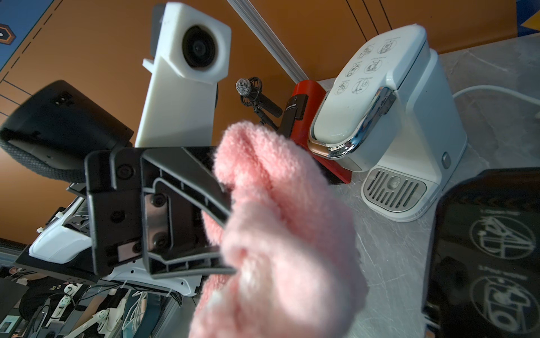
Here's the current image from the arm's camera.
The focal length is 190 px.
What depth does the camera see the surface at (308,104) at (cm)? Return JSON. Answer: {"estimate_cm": 43.2}
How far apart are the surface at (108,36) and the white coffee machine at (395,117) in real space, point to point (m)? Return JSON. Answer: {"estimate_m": 0.766}
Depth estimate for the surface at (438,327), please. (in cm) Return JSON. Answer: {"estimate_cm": 11.2}
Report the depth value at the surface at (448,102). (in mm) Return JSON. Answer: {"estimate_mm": 285}
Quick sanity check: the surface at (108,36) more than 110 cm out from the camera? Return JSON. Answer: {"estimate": false}
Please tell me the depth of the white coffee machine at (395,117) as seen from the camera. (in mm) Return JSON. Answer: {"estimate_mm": 250}
